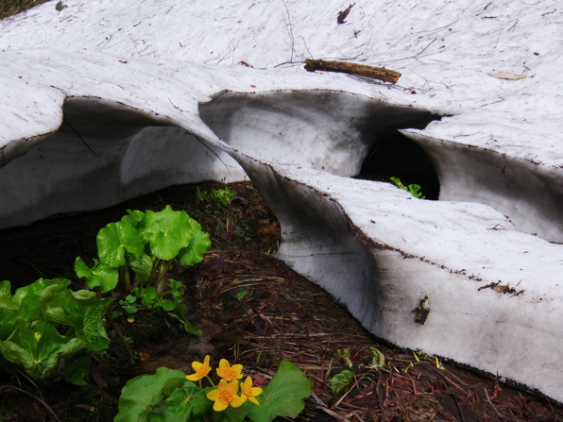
Of the two, pixel (548, 91) and the dark hole in snow seen at (401, 163), which one is farther back? Tell me briefly.
I think the dark hole in snow seen at (401, 163).
Depth check: is pixel (57, 188) in front of pixel (64, 379) from the camera's point of view? True or false?
false
Tell me the distance from the viewpoint to pixel (87, 184). I need it in m. Tell me briefly.
Roughly 1.24 meters from the viewpoint.
How far does pixel (64, 379) sit from the dark hole in snow seen at (401, 163)? I need it in m. Tell me briefly.
My estimate is 1.11 meters.
Kindly provide the distance between pixel (548, 91) and pixel (57, 188). I need it in m. Tell me briefly.
Somewhere around 0.94 meters.
